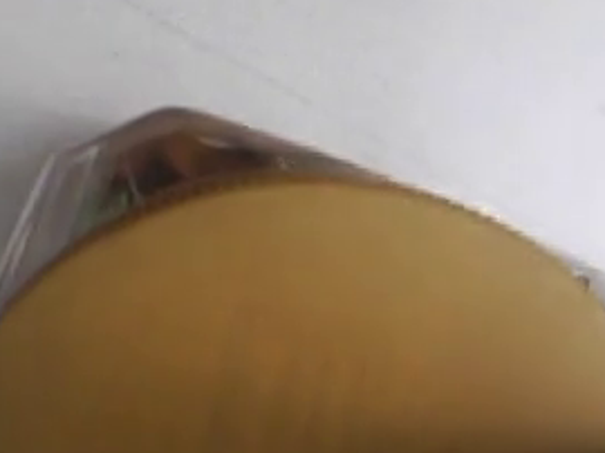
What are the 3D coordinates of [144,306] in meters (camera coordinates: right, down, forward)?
(-0.017, 0.009, 0.120)

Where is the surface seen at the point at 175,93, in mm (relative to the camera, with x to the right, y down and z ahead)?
(-32, -34, 281)

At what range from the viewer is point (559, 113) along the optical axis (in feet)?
0.966

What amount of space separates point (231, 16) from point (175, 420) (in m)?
0.179

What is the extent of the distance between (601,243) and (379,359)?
189 mm

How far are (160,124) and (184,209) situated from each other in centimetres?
16.2

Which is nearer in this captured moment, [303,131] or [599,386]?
[599,386]

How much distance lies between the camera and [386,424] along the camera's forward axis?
0.122 metres

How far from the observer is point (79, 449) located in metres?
0.119

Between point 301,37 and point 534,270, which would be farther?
point 301,37

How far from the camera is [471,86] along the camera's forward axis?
29.1cm

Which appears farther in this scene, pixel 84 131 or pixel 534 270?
pixel 84 131

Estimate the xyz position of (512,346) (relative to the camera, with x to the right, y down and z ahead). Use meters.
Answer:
(0.023, 0.013, 0.124)

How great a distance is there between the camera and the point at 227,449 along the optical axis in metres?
0.120

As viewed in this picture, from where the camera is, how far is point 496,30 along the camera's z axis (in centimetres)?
29.1

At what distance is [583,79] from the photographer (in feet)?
0.967

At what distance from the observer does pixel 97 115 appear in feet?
0.915

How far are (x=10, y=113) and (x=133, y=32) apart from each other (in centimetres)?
3.7

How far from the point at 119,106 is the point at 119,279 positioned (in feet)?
0.546

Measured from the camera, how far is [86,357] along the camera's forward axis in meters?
0.119
